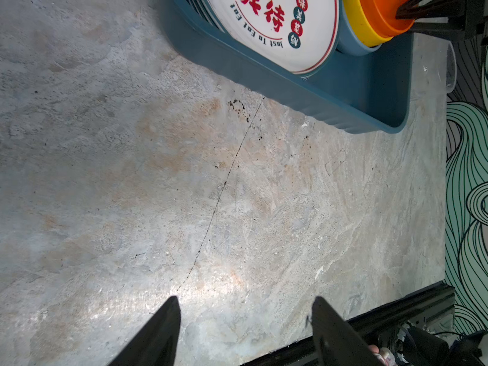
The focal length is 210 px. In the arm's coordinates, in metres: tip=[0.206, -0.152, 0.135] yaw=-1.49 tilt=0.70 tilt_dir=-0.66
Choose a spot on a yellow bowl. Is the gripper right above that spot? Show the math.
Yellow bowl: pixel (370, 38)
Where the gripper would land: (179, 246)
Offset right in the picture ≈ 0.235 m
Offset up in the picture ≈ 0.242 m
Picture right, in the arm's axes = (cos(yaw), sin(yaw)) = (cos(-1.49), sin(-1.49)) = (0.081, -0.997)
Picture up, in the arm's axes = (-sin(yaw), cos(yaw)) = (0.997, 0.081)
Move = offset right × picture right + offset up × picture up = 0.235 × (0.081, -0.997) + 0.242 × (0.997, 0.081) = (0.260, -0.215) m
Goal = tip + move = (0.206, -0.152) + (0.260, -0.215) = (0.466, -0.367) m
Distance to move = √(0.260² + (-0.215)²) = 0.337 m
Lined up (within 0.02 m)? 0.337 ≥ 0.02, so no
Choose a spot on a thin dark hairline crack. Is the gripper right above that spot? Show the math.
Thin dark hairline crack: pixel (198, 256)
Where the gripper would land: (179, 246)
Offset right in the picture ≈ 0.019 m
Offset up in the picture ≈ -0.013 m
Picture right, in the arm's axes = (cos(yaw), sin(yaw)) = (cos(-1.49), sin(-1.49)) = (0.081, -0.997)
Picture up, in the arm's axes = (-sin(yaw), cos(yaw)) = (0.997, 0.081)
Move = offset right × picture right + offset up × picture up = 0.019 × (0.081, -0.997) + (-0.013) × (0.997, 0.081) = (-0.011, -0.020) m
Goal = tip + move = (0.206, -0.152) + (-0.011, -0.020) = (0.195, -0.172) m
Distance to move = √((-0.011)² + (-0.020)²) = 0.023 m
Lined up (within 0.02 m)? 0.023 ≥ 0.02, so no
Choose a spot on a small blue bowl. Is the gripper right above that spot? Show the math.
Small blue bowl: pixel (350, 46)
Where the gripper would land: (179, 246)
Offset right in the picture ≈ 0.227 m
Offset up in the picture ≈ 0.243 m
Picture right, in the arm's axes = (cos(yaw), sin(yaw)) = (cos(-1.49), sin(-1.49)) = (0.081, -0.997)
Picture up, in the arm's axes = (-sin(yaw), cos(yaw)) = (0.997, 0.081)
Move = offset right × picture right + offset up × picture up = 0.227 × (0.081, -0.997) + 0.243 × (0.997, 0.081) = (0.261, -0.207) m
Goal = tip + move = (0.206, -0.152) + (0.261, -0.207) = (0.467, -0.359) m
Distance to move = √(0.261² + (-0.207)²) = 0.333 m
Lined up (within 0.02 m)? 0.333 ≥ 0.02, so no
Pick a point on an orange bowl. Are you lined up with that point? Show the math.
Orange bowl: pixel (378, 19)
Where the gripper would land: (179, 246)
Offset right in the picture ≈ 0.219 m
Offset up in the picture ≈ 0.246 m
Picture right, in the arm's axes = (cos(yaw), sin(yaw)) = (cos(-1.49), sin(-1.49)) = (0.081, -0.997)
Picture up, in the arm's axes = (-sin(yaw), cos(yaw)) = (0.997, 0.081)
Move = offset right × picture right + offset up × picture up = 0.219 × (0.081, -0.997) + 0.246 × (0.997, 0.081) = (0.263, -0.198) m
Goal = tip + move = (0.206, -0.152) + (0.263, -0.198) = (0.469, -0.350) m
Distance to move = √(0.263² + (-0.198)²) = 0.329 m
Lined up (within 0.02 m)? 0.329 ≥ 0.02, so no
